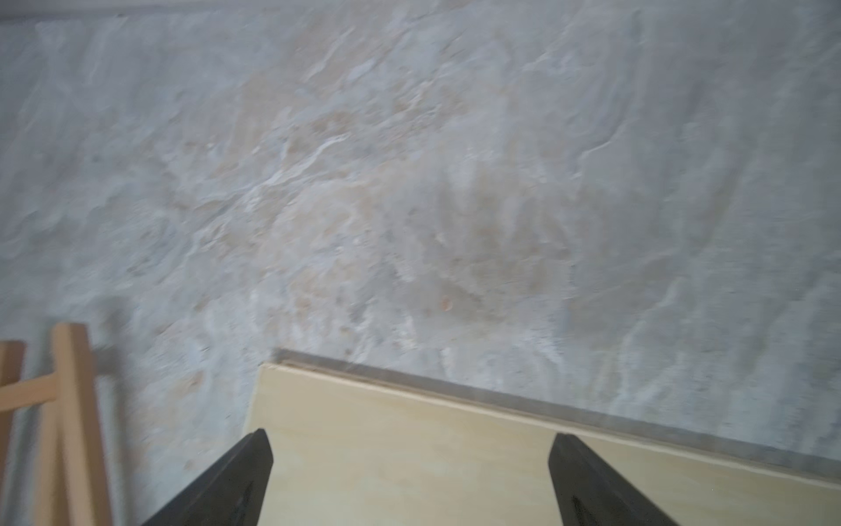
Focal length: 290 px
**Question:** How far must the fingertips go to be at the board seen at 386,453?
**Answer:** Approximately 0.145 meters.

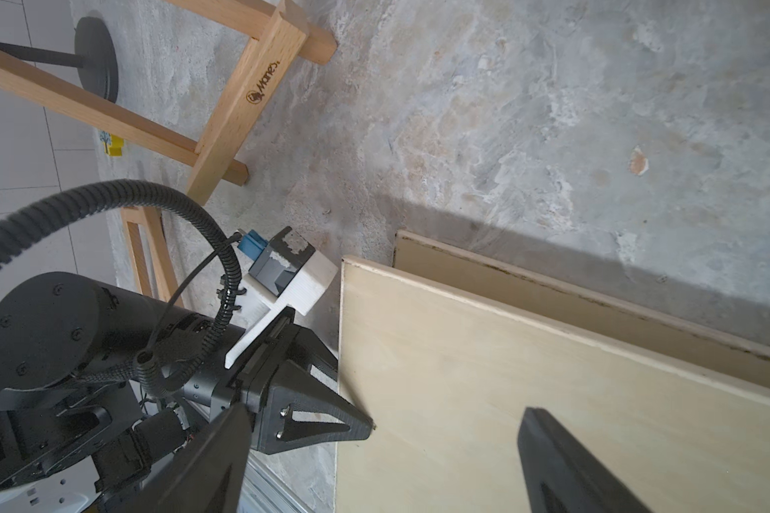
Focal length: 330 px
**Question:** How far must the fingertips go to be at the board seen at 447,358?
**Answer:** Approximately 0.126 meters.

